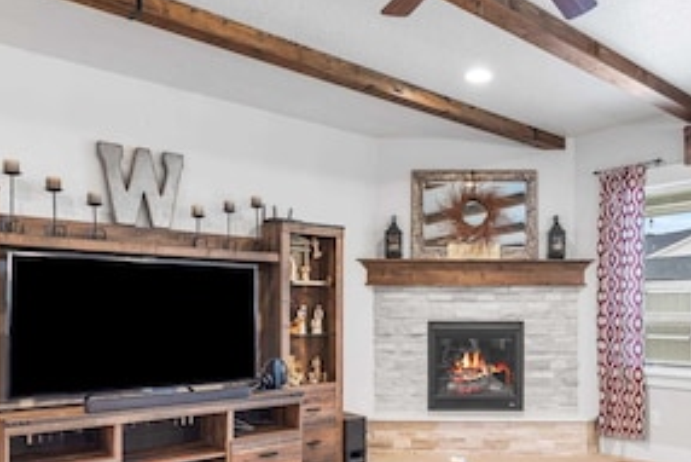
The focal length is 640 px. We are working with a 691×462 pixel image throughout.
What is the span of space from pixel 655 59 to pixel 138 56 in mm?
3057

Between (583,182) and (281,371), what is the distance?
2.93 m

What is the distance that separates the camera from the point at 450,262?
5152 millimetres

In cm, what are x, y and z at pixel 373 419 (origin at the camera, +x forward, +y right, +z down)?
(517, 26, 158)

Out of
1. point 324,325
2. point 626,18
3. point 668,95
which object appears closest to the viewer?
point 626,18

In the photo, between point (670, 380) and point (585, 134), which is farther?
point (585, 134)

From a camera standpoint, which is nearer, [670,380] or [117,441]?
[117,441]

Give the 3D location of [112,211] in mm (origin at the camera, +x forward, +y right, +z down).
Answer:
(4341, -1384, -79)

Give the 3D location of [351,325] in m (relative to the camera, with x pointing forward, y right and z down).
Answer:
(5.26, 0.09, 0.80)

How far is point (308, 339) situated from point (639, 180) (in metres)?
2.86

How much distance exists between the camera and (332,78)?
4.05 meters

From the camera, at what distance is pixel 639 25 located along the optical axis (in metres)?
3.30

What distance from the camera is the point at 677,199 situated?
4.73m

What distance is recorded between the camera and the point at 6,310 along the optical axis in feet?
12.1

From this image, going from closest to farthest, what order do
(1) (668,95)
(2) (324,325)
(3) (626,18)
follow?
(3) (626,18) → (1) (668,95) → (2) (324,325)

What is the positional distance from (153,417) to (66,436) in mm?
504

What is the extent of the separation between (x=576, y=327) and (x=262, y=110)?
298 cm

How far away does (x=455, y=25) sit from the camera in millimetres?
3441

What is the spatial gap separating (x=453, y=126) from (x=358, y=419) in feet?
7.92

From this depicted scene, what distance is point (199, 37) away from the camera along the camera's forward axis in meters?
3.59

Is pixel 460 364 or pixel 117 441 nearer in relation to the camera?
pixel 117 441

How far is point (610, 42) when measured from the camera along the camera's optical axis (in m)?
3.53

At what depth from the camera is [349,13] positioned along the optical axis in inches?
136
